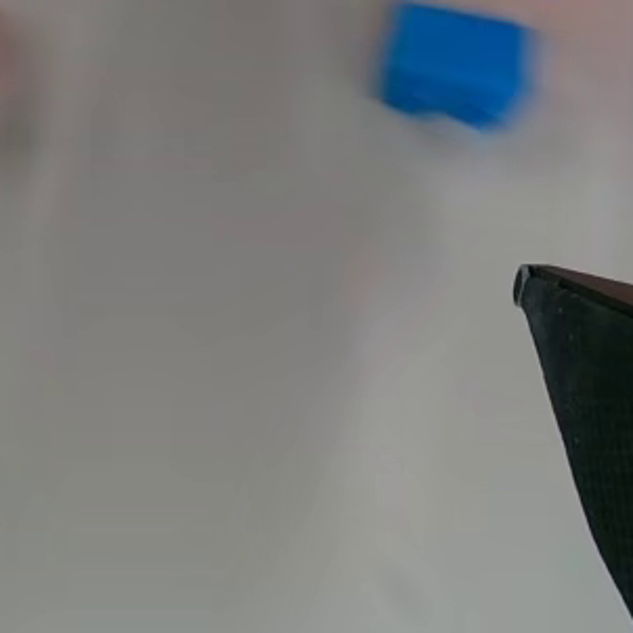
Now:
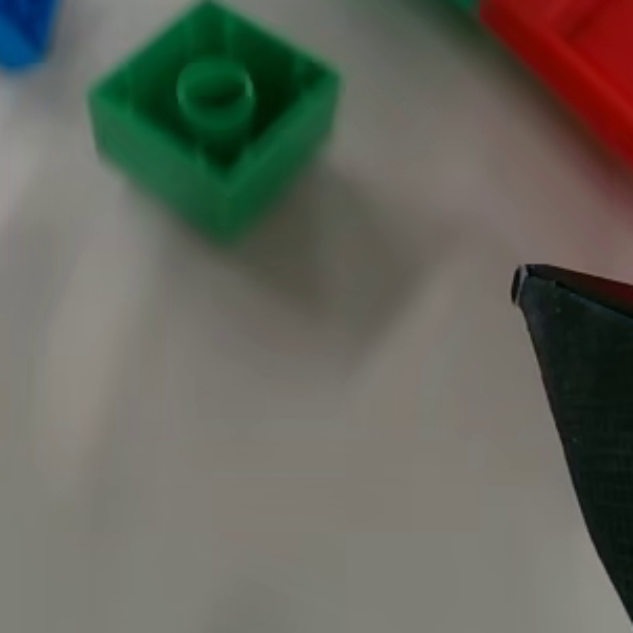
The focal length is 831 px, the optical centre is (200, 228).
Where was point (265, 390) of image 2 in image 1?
out of view
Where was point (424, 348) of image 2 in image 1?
out of view
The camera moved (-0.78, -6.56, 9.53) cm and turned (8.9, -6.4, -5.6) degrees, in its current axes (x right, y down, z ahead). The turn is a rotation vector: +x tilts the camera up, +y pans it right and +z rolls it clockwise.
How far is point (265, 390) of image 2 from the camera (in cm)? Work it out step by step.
In image 1: out of view, so can't triangulate
Depth ≈ 14.9 cm
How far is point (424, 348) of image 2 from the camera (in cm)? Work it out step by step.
In image 1: out of view, so can't triangulate
Depth ≈ 15.0 cm
